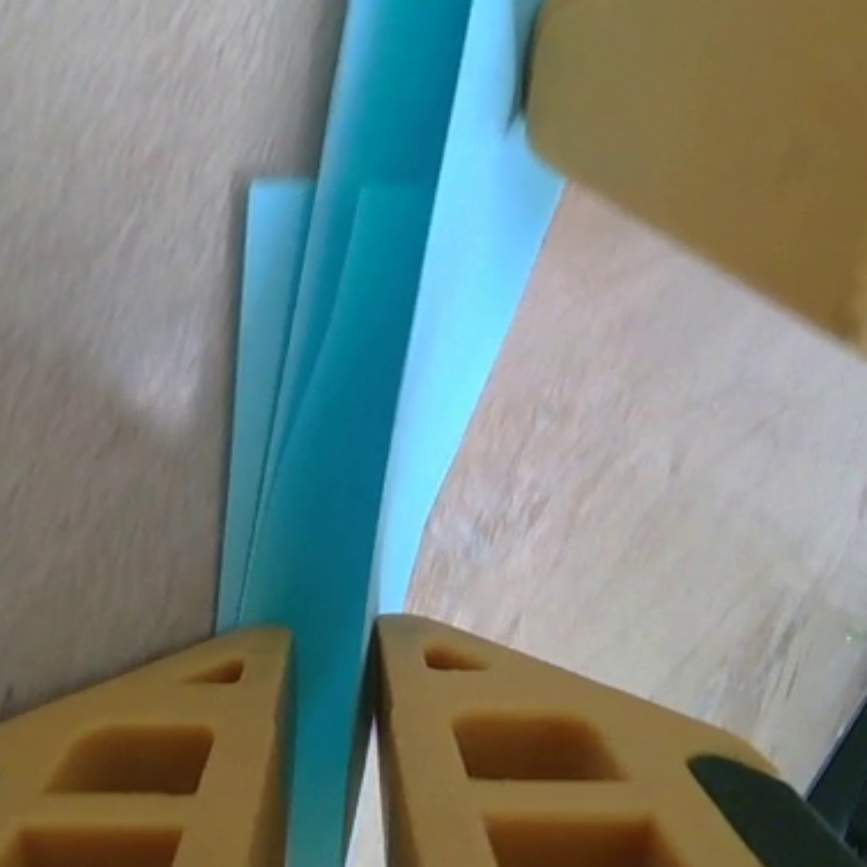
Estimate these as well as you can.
Operator: How far should the end effector advance along its axis to be level with the light-blue paper sheet located at (x=387, y=267) in meters?
Robot: 0.01 m.
Operator: To aim at the light-blue paper sheet located at (x=387, y=267), where should the TCP go, across and up or down?
A) right by 0.01 m, then down by 0.04 m B) right by 0.01 m, then up by 0.04 m
Robot: B) right by 0.01 m, then up by 0.04 m
